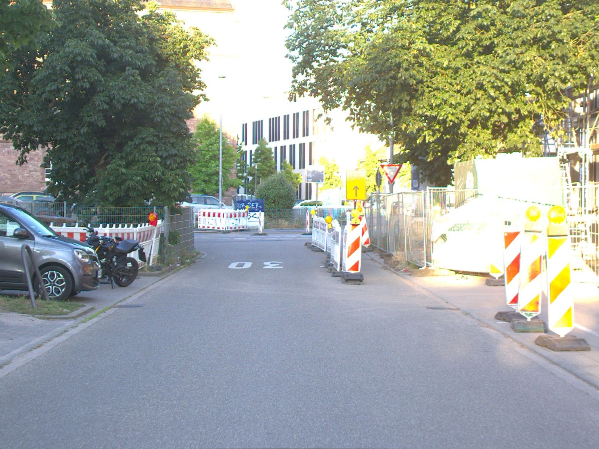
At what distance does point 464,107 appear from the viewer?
31.4m

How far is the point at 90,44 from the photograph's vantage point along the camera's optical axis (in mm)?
31275

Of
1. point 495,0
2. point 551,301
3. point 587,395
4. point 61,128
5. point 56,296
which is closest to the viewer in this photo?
point 587,395

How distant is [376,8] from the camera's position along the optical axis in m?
33.8

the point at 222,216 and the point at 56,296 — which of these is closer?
the point at 56,296

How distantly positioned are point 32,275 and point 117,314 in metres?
1.82

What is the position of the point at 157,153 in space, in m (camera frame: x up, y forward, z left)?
(1.80, 32.47, 3.59)

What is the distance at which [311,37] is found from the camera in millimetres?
32877

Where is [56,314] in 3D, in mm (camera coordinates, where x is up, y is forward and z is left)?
(-1233, 17635, 3349)

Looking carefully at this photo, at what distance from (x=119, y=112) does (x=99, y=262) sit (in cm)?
1214

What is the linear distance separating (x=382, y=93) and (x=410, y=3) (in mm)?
2752

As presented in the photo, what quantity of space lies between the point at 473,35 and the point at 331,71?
4469mm

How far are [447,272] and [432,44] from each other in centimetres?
534

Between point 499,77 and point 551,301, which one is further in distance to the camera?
point 499,77

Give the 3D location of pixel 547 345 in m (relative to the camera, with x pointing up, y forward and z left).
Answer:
(-1.37, 14.63, -2.82)

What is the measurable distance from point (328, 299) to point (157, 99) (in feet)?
40.5

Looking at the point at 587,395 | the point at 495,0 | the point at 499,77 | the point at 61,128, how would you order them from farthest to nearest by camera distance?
the point at 495,0 → the point at 61,128 → the point at 499,77 → the point at 587,395

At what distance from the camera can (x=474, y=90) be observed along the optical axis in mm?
31372

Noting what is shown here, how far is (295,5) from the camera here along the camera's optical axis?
33672 millimetres

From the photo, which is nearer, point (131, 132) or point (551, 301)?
point (551, 301)

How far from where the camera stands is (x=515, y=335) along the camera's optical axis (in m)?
16.2

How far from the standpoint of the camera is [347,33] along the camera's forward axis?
3220 cm

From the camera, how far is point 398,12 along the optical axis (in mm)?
32155
